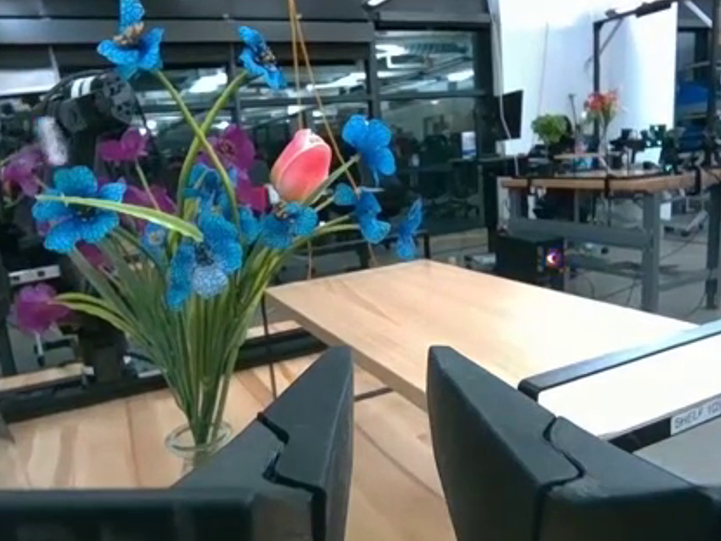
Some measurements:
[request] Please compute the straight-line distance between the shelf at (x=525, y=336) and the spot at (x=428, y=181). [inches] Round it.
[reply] That's roughly 180 in.
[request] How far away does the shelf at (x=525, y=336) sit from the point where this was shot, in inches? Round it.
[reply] Estimated at 15 in.
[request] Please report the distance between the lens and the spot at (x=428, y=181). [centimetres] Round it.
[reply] That's 484 cm.
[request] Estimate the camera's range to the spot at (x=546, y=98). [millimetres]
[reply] Around 4630 mm.
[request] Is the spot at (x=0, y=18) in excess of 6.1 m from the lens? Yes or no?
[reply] no
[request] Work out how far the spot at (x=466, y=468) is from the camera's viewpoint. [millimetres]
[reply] It's 81 mm away.
